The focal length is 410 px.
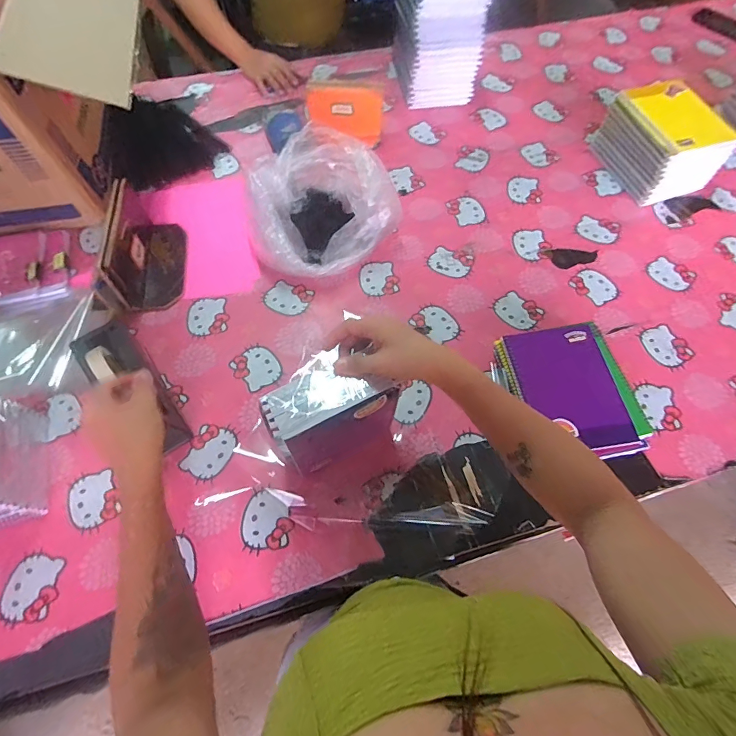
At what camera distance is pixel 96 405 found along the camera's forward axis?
43.5 centimetres

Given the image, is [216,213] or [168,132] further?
[168,132]

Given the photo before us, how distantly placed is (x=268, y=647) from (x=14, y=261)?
1268 mm

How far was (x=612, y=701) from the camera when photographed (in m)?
0.233

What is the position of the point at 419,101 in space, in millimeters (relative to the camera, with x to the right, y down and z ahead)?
(126, -656, 1020)

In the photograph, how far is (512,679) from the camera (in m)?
0.248

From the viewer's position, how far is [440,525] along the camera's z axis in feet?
1.997

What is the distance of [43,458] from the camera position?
24.76 inches

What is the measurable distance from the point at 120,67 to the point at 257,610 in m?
0.884

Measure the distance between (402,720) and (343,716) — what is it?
0.032 meters

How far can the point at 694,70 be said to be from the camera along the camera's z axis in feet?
3.760

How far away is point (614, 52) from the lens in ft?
3.855

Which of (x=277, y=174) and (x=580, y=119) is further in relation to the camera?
(x=580, y=119)

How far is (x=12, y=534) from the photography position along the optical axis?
600 millimetres

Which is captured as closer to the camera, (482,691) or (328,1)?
(482,691)

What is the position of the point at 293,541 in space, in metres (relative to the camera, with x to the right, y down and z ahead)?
(-0.107, 0.248, 0.593)

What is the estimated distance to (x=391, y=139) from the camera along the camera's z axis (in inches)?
38.78

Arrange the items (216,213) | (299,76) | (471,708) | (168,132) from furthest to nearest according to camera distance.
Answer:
1. (299,76)
2. (168,132)
3. (216,213)
4. (471,708)

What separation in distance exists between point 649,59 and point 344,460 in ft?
4.663

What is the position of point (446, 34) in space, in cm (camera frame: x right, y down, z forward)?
(17.2, -72.7, 90.4)

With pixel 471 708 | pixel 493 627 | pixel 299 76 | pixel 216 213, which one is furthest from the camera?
pixel 299 76

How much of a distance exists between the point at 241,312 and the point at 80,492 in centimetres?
38.0

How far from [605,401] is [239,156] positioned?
904mm
